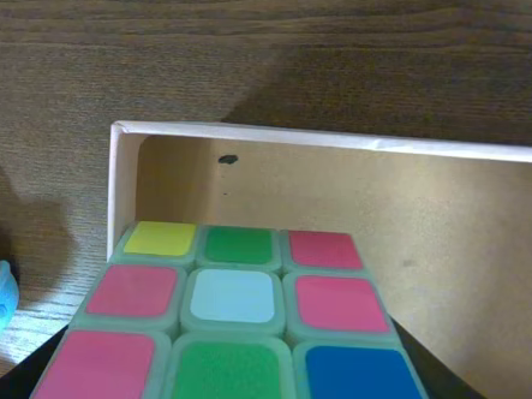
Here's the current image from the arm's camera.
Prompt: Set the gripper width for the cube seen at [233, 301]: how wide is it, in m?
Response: 0.019 meters

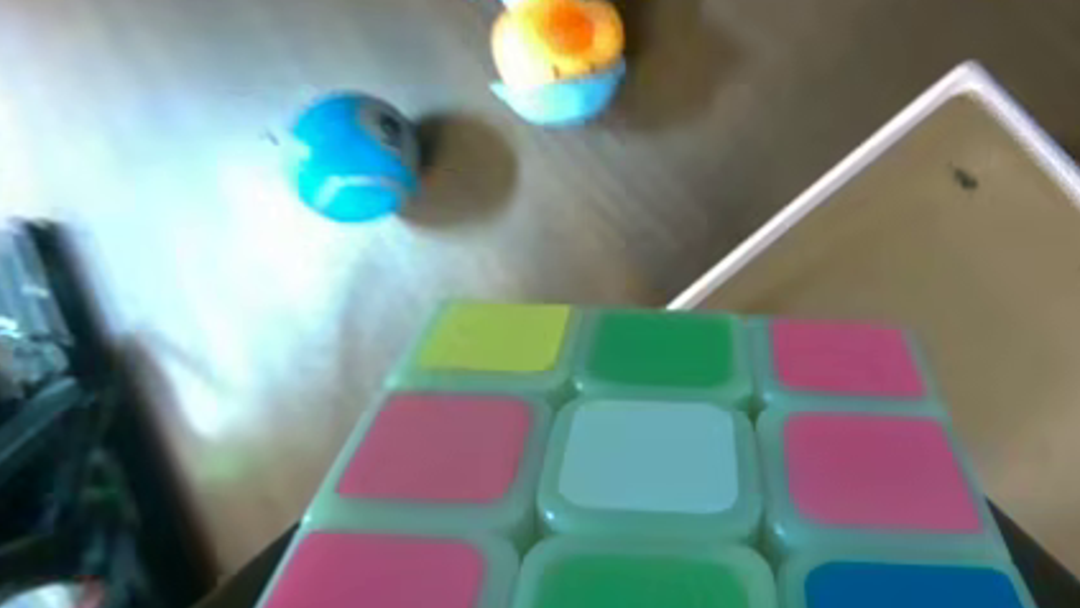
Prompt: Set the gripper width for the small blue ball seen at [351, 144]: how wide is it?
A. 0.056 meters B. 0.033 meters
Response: A

